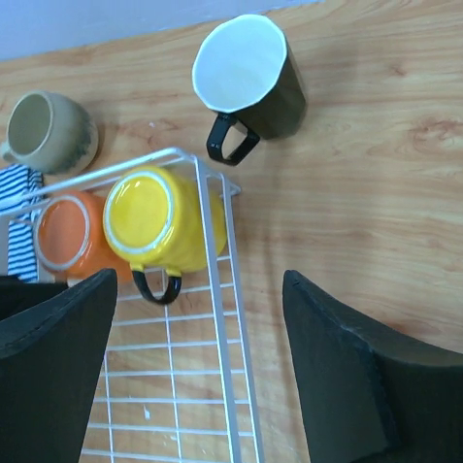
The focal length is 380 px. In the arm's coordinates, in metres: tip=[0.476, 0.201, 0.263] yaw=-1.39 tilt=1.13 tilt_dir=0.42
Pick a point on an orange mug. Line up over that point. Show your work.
Orange mug: at (72, 247)
Spot straight below the gripper: (319, 297)
Gap right in the picture: about -0.188 m
Gap up in the picture: about 0.043 m
Picture right, in the arm's axes = (cos(yaw), sin(yaw)) = (cos(-1.39), sin(-1.39)) = (0.180, -0.984)
Picture up, in the arm's axes = (-sin(yaw), cos(yaw)) = (0.984, 0.180)
Move = gap right * picture right + gap up * picture up = -0.188 * (0.180, -0.984) + 0.043 * (0.984, 0.180) = (0.008, 0.193) m
Goal = tip + move = (0.476, 0.201) + (0.008, 0.193) = (0.484, 0.394) m
Distance to move = sqrt(0.008^2 + 0.193^2) = 0.193 m
Lined up before the move (within 0.02 m)? 0.193 >= 0.02, so no
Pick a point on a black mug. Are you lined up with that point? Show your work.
Black mug: at (244, 72)
Spot straight below the gripper: (319, 297)
Gap right in the picture: about -0.031 m
Gap up in the picture: about 0.185 m
Picture right, in the arm's axes = (cos(yaw), sin(yaw)) = (cos(-1.39), sin(-1.39)) = (0.180, -0.984)
Picture up, in the arm's axes = (-sin(yaw), cos(yaw)) = (0.984, 0.180)
Move = gap right * picture right + gap up * picture up = -0.031 * (0.180, -0.984) + 0.185 * (0.984, 0.180) = (0.176, 0.064) m
Goal = tip + move = (0.476, 0.201) + (0.176, 0.064) = (0.652, 0.265) m
Distance to move = sqrt(0.176^2 + 0.064^2) = 0.187 m
Lined up (within 0.02 m)? 0.187 >= 0.02, so no
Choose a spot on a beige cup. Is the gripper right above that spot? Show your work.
Beige cup: at (52, 135)
Spot straight below the gripper: (319, 297)
Gap right in the picture: about -0.281 m
Gap up in the picture: about 0.189 m
Picture right, in the arm's axes = (cos(yaw), sin(yaw)) = (cos(-1.39), sin(-1.39)) = (0.180, -0.984)
Picture up, in the arm's axes = (-sin(yaw), cos(yaw)) = (0.984, 0.180)
Move = gap right * picture right + gap up * picture up = -0.281 * (0.180, -0.984) + 0.189 * (0.984, 0.180) = (0.135, 0.311) m
Goal = tip + move = (0.476, 0.201) + (0.135, 0.311) = (0.611, 0.512) m
Distance to move = sqrt(0.135^2 + 0.311^2) = 0.339 m
Lined up (within 0.02 m)? 0.339 >= 0.02, so no
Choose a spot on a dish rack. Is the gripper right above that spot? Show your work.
Dish rack: at (164, 359)
Spot straight below the gripper: (319, 297)
Gap right in the picture: about -0.177 m
Gap up in the picture: about -0.067 m
Picture right, in the arm's axes = (cos(yaw), sin(yaw)) = (cos(-1.39), sin(-1.39)) = (0.180, -0.984)
Picture up, in the arm's axes = (-sin(yaw), cos(yaw)) = (0.984, 0.180)
Move = gap right * picture right + gap up * picture up = -0.177 * (0.180, -0.984) + (-0.067) * (0.984, 0.180) = (-0.098, 0.162) m
Goal = tip + move = (0.476, 0.201) + (-0.098, 0.162) = (0.378, 0.363) m
Distance to move = sqrt((-0.098)^2 + 0.162^2) = 0.189 m
Lined up (within 0.02 m)? 0.189 >= 0.02, so no
